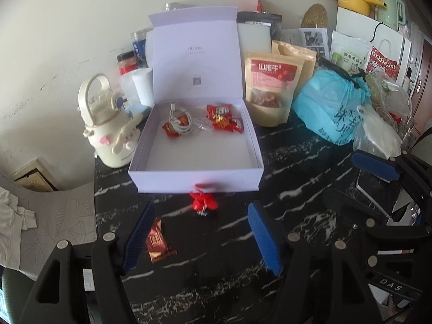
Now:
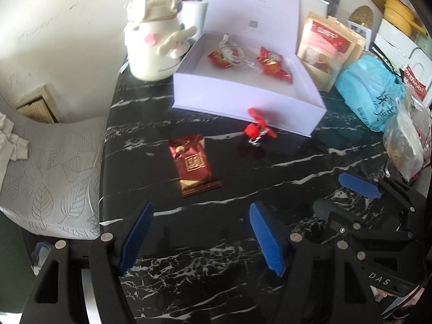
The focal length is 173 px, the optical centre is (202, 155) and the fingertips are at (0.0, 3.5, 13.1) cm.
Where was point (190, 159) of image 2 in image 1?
[153, 238]
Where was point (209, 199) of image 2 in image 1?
[171, 262]
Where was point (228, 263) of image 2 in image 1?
[189, 303]
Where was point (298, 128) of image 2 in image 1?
[243, 187]
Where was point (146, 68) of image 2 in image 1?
[111, 161]
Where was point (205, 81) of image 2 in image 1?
[154, 174]
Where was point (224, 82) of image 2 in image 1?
[167, 173]
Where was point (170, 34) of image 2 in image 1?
[119, 132]
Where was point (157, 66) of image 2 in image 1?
[119, 158]
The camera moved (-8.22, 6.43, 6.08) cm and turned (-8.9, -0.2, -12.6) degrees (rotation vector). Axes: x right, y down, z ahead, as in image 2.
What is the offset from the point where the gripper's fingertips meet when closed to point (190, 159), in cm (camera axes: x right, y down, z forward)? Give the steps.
Match in image 1: (153, 238)
Lens distortion: too large to triangulate
Depth ≈ 18.5 cm
Right of the camera = (x − centre x) × depth ÷ focal length = (190 − 202) × 18.5 ÷ 173 = -1.3 cm
Down from the camera = (y − centre y) × depth ÷ focal length = (159 − 155) × 18.5 ÷ 173 = 0.4 cm
Offset = (right, down, depth) − fingertips = (-1.3, 0.4, 18.5) − (0.0, 3.5, 13.1) = (-1.3, -3.1, 5.4) cm
Between the fingers? no
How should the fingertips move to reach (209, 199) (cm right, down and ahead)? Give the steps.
Match in image 1: (171, 262)
Lens distortion: too large to triangulate
Depth ≈ 17.4 cm
Right of the camera ≈ 0.7 cm
Down from the camera ≈ 4.6 cm
Offset = (right, down, depth) − fingertips = (0.7, 4.6, 17.4) − (0.0, 3.5, 13.1) = (0.7, 1.1, 4.3) cm
Between the fingers? no
